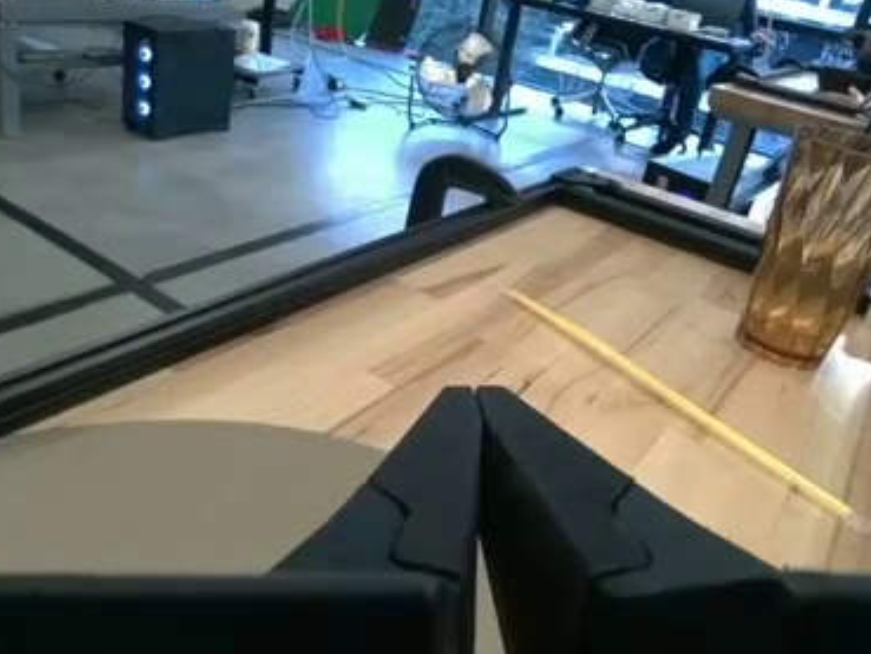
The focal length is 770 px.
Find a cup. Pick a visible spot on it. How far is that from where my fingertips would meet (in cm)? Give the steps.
Where the fingertips would meet: pixel (479, 426), depth ≈ 11.0 cm
Cup: pixel (858, 180), depth ≈ 48.4 cm
Ahead = object depth − fingertip depth = 48.4 − 11.0 = 37.4 cm
Right of the fingertips ≈ 27.6 cm
Down from the fingertips ≈ -9.1 cm
Total distance = √(ahead² + right² + down²) = √(37.4² + 27.6² + (-9.1)²) = 47.4 cm
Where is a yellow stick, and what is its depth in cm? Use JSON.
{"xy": [558, 322], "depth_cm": 54.2}
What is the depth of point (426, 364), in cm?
46.3
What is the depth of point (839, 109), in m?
1.818
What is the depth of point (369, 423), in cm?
39.8
